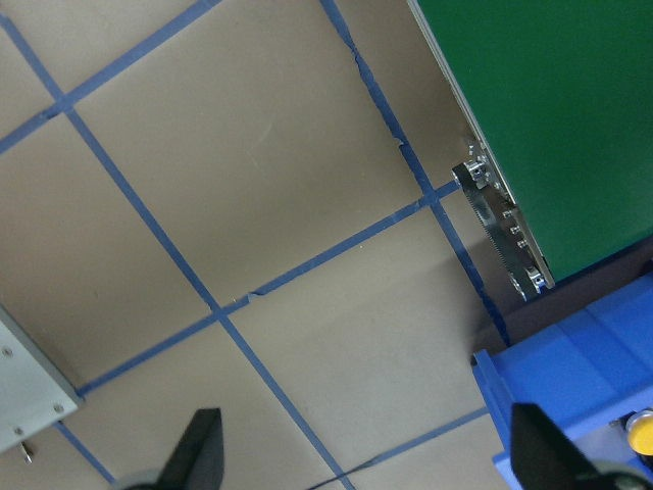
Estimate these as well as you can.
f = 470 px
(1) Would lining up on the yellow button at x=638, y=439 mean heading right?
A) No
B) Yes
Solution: B
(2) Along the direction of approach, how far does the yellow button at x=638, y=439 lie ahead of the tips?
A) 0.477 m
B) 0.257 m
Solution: B
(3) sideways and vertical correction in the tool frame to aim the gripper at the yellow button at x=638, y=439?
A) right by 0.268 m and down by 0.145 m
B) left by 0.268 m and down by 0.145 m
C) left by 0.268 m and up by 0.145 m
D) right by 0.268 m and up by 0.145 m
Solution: A
